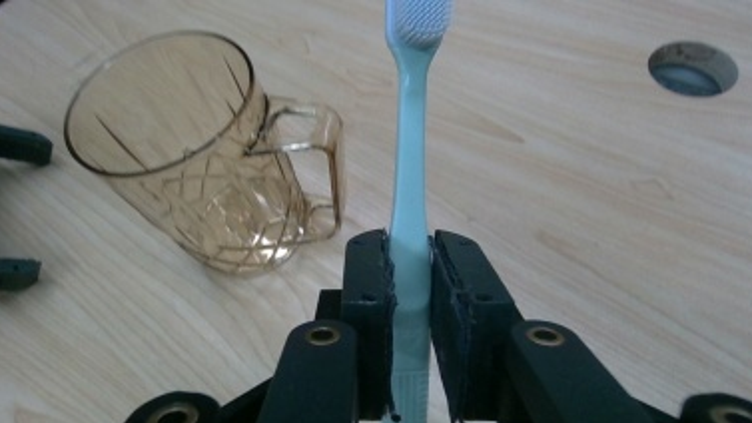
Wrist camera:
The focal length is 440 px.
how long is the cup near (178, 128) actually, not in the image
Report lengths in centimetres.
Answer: 13.1 centimetres
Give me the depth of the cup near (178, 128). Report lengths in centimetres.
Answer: 21.5 centimetres
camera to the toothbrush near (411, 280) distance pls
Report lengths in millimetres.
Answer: 95 millimetres
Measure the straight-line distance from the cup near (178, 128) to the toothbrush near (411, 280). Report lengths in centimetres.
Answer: 17.2 centimetres
